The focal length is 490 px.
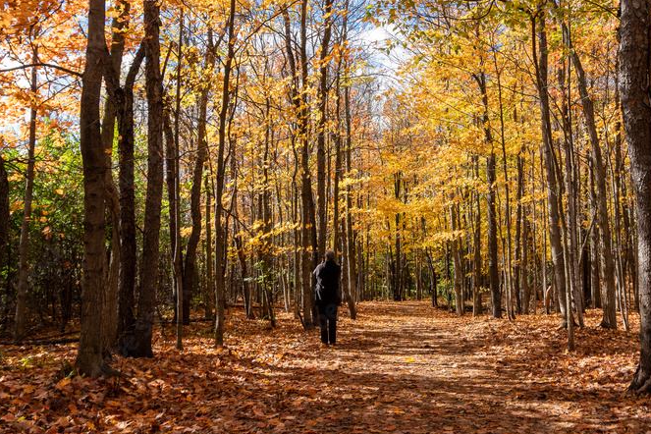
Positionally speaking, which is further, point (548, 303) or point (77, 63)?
point (548, 303)

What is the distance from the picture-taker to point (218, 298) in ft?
34.6

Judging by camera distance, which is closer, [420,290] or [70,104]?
[70,104]

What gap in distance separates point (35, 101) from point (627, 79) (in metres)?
9.91

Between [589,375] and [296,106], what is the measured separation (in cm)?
975

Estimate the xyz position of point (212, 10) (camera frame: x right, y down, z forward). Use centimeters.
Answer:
(-260, -484, 1150)

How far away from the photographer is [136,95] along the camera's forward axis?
13.0 m

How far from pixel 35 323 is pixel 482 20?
15260 mm

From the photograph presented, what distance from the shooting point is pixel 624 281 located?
10.6m

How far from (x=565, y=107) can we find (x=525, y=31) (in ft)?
9.88

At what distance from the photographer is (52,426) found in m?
4.99

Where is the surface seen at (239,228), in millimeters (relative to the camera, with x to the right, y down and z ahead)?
(-4442, 530, 26782)

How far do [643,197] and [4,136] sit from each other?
12943 millimetres

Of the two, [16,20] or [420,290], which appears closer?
[16,20]

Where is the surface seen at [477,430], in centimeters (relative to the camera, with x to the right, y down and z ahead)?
(149, 206, 478)

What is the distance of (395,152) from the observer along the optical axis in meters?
25.5

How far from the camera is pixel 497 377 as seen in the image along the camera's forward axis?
7.37 metres

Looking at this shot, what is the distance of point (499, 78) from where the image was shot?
14.0m

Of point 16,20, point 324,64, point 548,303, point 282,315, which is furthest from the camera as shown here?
point 282,315

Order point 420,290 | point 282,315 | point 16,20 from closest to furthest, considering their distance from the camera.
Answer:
1. point 16,20
2. point 282,315
3. point 420,290

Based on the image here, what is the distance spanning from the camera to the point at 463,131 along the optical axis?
48.5 feet

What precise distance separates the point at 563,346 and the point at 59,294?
15.0m

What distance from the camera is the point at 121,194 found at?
8.93m
